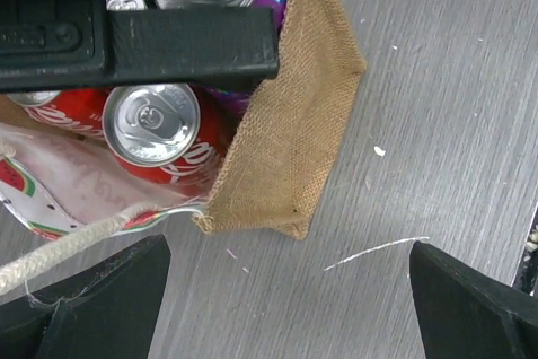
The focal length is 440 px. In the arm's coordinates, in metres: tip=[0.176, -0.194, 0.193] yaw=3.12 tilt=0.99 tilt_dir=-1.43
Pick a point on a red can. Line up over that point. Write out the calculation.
Red can: pixel (75, 111)
Where the gripper would land: (349, 242)
Error right in the picture ≈ -0.154 m
Error up in the picture ≈ 0.078 m
Picture right, in the arm's axes = (cos(yaw), sin(yaw)) = (cos(3.12), sin(3.12)) = (-1.000, 0.022)
Picture up, in the arm's axes = (-sin(yaw), cos(yaw)) = (-0.022, -1.000)
Move = error right × picture right + error up × picture up = -0.154 × (-1.000, 0.022) + 0.078 × (-0.022, -1.000) = (0.152, -0.081) m
Goal = tip + move = (0.176, -0.194) + (0.152, -0.081) = (0.328, -0.275) m
Distance to move = √(0.152² + (-0.081)²) = 0.172 m
Already lined up (within 0.02 m)? 0.172 ≥ 0.02, so no
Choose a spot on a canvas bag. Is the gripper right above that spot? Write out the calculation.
Canvas bag: pixel (283, 150)
Where the gripper would land: (349, 242)
Error right in the picture ≈ -0.027 m
Error up in the picture ≈ 0.052 m
Picture right, in the arm's axes = (cos(yaw), sin(yaw)) = (cos(3.12), sin(3.12)) = (-1.000, 0.022)
Picture up, in the arm's axes = (-sin(yaw), cos(yaw)) = (-0.022, -1.000)
Move = error right × picture right + error up × picture up = -0.027 × (-1.000, 0.022) + 0.052 × (-0.022, -1.000) = (0.026, -0.053) m
Goal = tip + move = (0.176, -0.194) + (0.026, -0.053) = (0.202, -0.247) m
Distance to move = √(0.026² + (-0.053)²) = 0.059 m
Lined up (within 0.02 m)? 0.059 ≥ 0.02, so no
